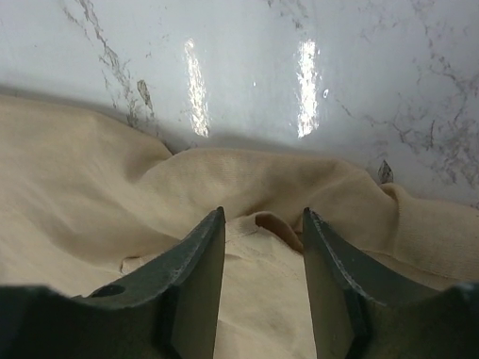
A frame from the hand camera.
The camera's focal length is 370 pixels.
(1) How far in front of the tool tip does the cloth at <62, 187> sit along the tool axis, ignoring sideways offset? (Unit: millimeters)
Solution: Along the gripper's pointing direction, the cloth at <62, 187> lies ahead of the fingertips by 69 millimeters.
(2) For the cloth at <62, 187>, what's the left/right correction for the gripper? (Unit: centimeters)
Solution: Lining my fingers up with the cloth at <62, 187> takes a sideways move of 13.4 centimeters to the left.
